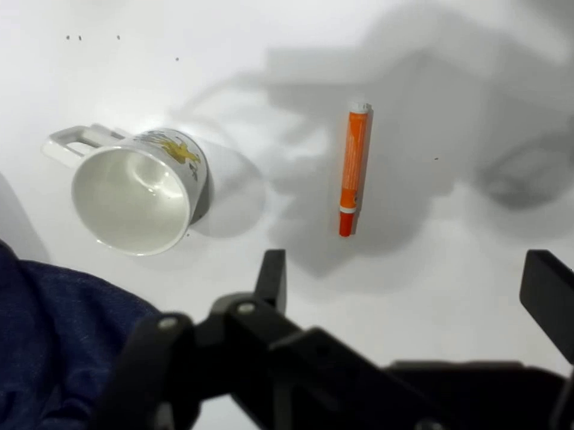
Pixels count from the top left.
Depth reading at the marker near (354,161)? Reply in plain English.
39.6 cm or so.
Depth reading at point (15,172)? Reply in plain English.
45.0 cm or so.
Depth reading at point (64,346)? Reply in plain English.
52.7 cm or so.
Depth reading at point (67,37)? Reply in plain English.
38.9 cm or so.
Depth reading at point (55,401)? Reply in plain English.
55.0 cm or so.
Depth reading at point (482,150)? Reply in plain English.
39.6 cm or so.
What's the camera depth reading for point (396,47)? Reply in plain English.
36.4 cm from the camera.
